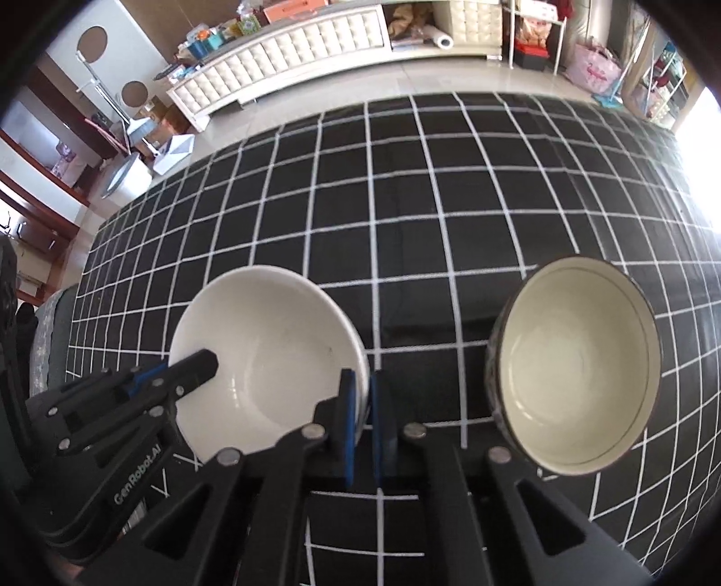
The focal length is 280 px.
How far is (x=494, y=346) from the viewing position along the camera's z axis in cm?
10.6

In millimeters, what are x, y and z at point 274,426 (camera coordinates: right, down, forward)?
(-54, 75, 154)

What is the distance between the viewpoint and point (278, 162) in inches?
9.70

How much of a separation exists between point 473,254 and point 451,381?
85 millimetres

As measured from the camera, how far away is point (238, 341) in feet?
0.51

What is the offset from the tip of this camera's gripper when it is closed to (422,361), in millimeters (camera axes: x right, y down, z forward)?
(36, -3, 33)

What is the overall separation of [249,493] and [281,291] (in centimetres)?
9.8

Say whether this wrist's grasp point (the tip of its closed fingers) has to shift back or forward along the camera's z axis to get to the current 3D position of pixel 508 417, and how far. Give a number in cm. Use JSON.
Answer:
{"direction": "back", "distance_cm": 3.8}

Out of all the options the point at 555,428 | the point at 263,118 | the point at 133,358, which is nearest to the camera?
the point at 555,428

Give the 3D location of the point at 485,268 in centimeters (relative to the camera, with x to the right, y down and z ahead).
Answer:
(8.3, -2.5, 16.9)

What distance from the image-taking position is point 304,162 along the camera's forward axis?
0.24 m

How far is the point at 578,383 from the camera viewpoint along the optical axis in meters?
0.12

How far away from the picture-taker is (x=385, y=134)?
227mm

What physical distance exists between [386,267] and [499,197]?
0.353 ft

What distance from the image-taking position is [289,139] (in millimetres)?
256

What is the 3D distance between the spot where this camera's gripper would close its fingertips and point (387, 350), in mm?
43

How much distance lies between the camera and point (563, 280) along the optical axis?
110 millimetres

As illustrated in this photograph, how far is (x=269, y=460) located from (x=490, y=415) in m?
0.13

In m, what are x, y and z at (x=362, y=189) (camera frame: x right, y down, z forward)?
(0.001, -0.095, 0.210)

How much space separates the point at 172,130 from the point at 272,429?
1.87 metres

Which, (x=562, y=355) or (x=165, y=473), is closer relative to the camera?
(x=562, y=355)

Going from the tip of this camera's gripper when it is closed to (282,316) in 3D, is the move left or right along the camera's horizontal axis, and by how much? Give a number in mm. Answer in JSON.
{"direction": "left", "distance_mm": 46}

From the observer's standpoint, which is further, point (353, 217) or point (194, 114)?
point (194, 114)

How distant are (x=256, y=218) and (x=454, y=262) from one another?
172 mm

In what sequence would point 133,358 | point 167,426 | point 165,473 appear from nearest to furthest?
1. point 167,426
2. point 165,473
3. point 133,358

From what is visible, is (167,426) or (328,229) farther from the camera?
(328,229)

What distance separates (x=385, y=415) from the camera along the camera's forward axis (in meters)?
0.09
